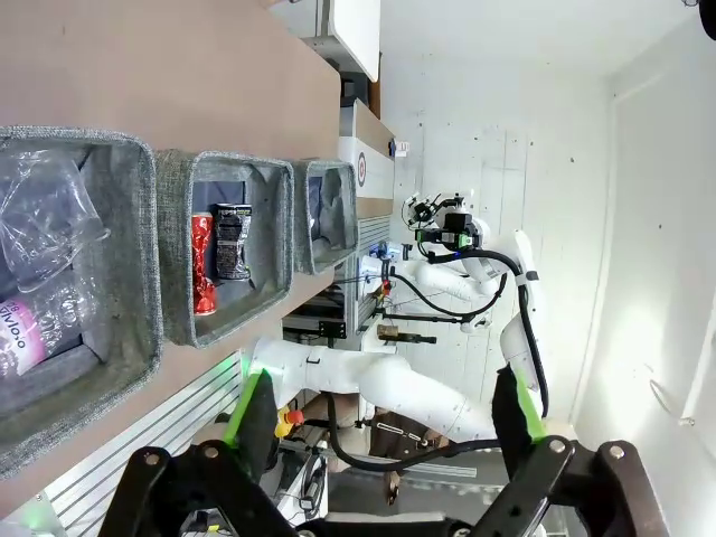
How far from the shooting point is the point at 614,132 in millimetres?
3119

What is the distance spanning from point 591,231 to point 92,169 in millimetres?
3948

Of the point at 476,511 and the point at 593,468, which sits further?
the point at 476,511

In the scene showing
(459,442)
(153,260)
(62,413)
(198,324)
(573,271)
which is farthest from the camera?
(573,271)

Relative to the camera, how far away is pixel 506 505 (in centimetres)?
7.5

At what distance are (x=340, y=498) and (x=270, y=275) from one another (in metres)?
3.189

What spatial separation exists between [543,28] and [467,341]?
9.671 ft

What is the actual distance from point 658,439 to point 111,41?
2.805 m

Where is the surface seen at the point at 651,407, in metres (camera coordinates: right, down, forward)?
(1.842, 0.843, 2.004)

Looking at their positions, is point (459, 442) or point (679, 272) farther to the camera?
point (679, 272)

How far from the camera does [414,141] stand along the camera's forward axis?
370.7cm

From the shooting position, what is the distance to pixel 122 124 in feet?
1.186

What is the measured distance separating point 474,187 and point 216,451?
3814 mm

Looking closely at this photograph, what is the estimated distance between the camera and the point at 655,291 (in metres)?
2.239

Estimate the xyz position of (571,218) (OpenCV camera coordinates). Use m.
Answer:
(1.980, -0.530, 3.455)

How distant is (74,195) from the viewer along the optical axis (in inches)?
12.01

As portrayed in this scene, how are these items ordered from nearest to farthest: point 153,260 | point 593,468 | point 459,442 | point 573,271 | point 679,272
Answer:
point 593,468, point 153,260, point 459,442, point 679,272, point 573,271

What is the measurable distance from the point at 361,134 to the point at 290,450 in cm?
159.1

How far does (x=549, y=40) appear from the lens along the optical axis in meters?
2.795

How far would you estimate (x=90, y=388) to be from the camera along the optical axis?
0.299 m

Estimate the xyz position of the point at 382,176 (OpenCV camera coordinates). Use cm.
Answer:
(13.9, -66.5, 267.3)

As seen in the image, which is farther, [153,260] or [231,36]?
[231,36]

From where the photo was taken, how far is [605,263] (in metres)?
3.300
